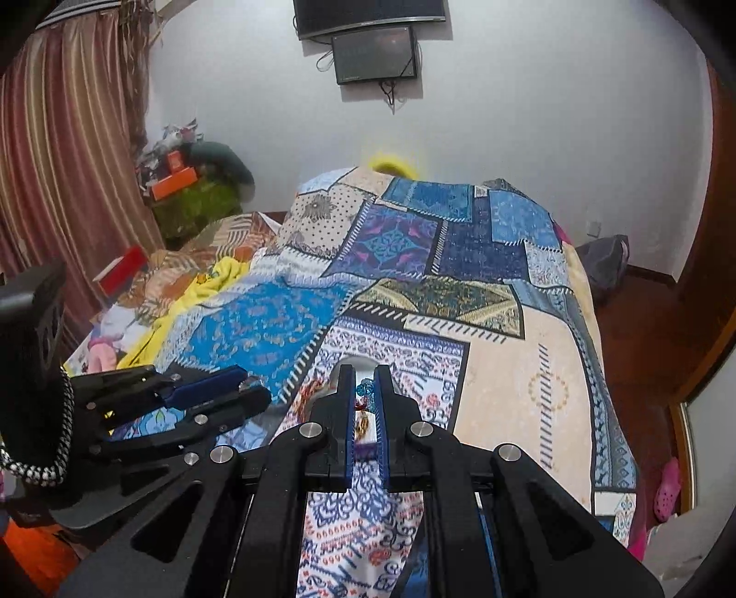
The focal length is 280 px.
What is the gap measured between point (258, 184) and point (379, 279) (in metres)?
1.550

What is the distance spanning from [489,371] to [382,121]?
1368 mm

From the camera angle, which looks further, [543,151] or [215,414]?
[543,151]

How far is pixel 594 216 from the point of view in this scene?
1.126m

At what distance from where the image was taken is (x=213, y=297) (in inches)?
21.03

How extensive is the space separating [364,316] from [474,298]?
6.64 inches

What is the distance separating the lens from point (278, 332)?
382 millimetres

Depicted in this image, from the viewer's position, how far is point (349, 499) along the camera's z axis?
0.195 meters

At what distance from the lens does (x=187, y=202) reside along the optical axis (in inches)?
52.67

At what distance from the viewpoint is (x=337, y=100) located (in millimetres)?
1202

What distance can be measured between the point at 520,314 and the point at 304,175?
1529 mm

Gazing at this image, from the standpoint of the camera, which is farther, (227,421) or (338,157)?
(338,157)

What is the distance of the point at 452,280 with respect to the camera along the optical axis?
50.0 centimetres

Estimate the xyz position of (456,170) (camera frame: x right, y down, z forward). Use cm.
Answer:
(50.0, -68.6, 128.4)

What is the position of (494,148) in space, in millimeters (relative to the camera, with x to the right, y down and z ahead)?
(671, -771, 1137)

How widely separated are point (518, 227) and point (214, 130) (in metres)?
1.895

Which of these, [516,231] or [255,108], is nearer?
[516,231]

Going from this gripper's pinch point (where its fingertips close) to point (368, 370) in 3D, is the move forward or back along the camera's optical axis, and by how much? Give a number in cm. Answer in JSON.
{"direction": "forward", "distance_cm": 14.6}

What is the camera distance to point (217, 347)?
0.363 m

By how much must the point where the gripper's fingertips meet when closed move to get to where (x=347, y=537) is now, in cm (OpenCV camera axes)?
(-1.0, 14.6, 3.7)

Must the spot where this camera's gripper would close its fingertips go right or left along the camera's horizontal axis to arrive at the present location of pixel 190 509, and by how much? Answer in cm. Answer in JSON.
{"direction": "left", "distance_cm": 4.3}

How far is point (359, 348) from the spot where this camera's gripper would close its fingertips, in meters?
0.200

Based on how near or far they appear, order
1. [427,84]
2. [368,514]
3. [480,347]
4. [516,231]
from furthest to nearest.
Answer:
1. [427,84]
2. [516,231]
3. [480,347]
4. [368,514]

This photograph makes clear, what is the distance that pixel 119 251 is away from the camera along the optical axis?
1.319 m

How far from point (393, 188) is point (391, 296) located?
19.92 inches

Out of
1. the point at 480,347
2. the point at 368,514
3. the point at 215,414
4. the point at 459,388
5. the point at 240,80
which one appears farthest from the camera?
the point at 240,80

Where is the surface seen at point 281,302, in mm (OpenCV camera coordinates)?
(-123, -3, 444)
